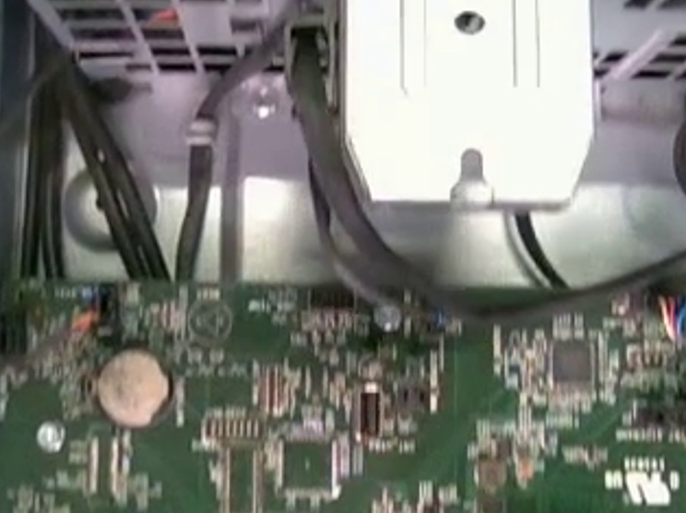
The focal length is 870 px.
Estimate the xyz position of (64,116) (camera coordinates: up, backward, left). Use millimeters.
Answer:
(43, -263, 86)

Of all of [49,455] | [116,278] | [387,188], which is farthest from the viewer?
[116,278]

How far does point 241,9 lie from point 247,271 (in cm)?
8.2

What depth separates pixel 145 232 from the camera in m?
0.26

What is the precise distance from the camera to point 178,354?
24.3cm

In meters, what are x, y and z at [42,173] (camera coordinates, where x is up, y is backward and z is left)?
(0.026, -0.261, 0.092)

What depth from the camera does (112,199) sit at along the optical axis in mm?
254

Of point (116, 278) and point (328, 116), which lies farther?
point (116, 278)

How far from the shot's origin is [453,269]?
26.2 cm

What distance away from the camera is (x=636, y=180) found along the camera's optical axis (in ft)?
0.88

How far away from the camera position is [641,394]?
0.25 meters

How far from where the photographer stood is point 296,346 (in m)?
0.24

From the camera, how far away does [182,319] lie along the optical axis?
24.4 centimetres

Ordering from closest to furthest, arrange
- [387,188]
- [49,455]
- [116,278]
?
[387,188], [49,455], [116,278]

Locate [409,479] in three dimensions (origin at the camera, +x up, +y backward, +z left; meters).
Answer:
(-0.062, -0.242, -0.018)

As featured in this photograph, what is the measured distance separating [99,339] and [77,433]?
2.7cm

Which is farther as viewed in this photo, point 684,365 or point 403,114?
point 684,365

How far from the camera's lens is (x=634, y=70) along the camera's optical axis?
0.836 feet

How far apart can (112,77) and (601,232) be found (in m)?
0.15

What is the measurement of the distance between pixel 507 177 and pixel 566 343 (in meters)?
0.09

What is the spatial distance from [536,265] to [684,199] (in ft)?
0.17

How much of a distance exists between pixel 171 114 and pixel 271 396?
0.305 feet
